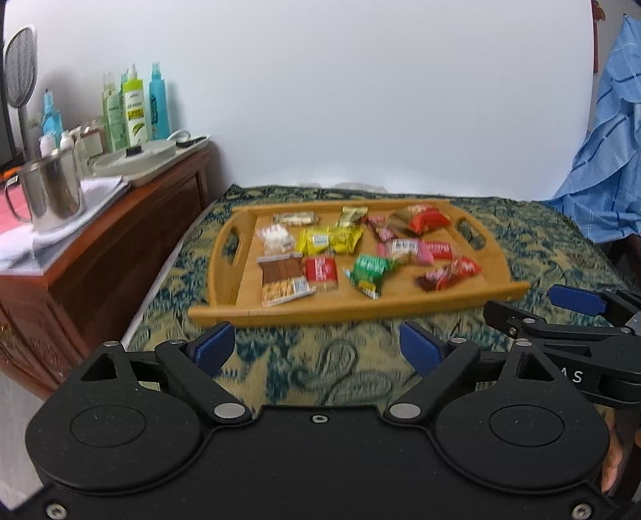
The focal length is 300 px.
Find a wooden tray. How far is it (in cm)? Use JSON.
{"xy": [321, 312], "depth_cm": 27.5}
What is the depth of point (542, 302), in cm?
29.6
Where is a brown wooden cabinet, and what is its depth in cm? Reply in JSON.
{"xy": [119, 248], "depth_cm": 32.5}
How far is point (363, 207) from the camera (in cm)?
48.5
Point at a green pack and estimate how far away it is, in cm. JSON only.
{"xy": [371, 270], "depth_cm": 30.8}
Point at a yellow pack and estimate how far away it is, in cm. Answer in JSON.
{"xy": [329, 239], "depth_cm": 36.9}
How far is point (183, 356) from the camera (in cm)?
8.2
